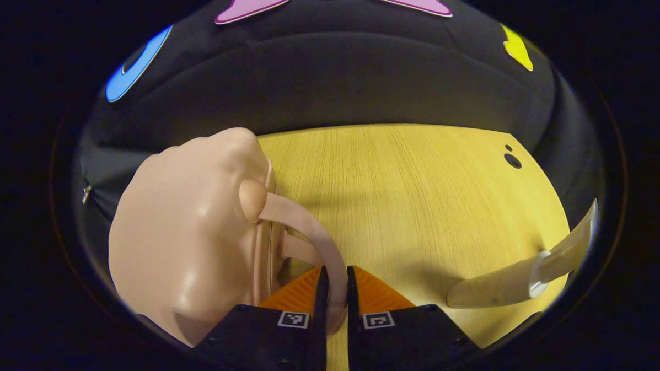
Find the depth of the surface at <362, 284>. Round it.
~4 inches
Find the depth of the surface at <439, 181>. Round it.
~10 inches
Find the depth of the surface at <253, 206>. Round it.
~5 inches
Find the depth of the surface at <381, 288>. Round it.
~4 inches
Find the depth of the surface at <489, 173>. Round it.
~10 inches
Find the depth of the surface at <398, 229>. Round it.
~9 inches
